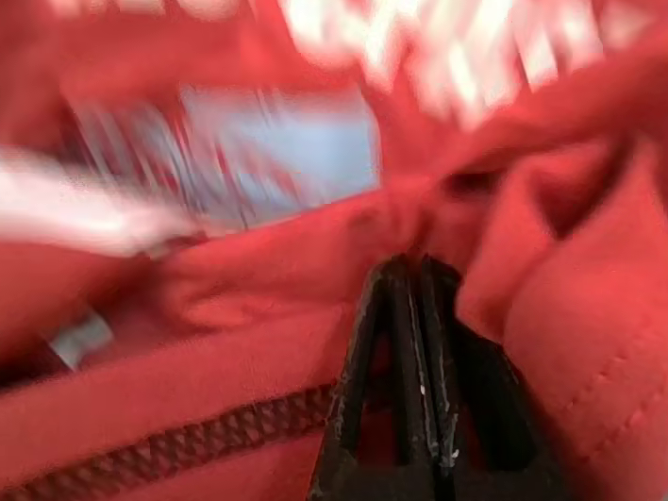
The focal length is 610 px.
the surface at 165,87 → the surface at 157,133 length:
1.1 cm.
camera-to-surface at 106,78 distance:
14.2 cm.
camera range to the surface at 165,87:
14.3 cm.
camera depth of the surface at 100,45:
14.2 cm.
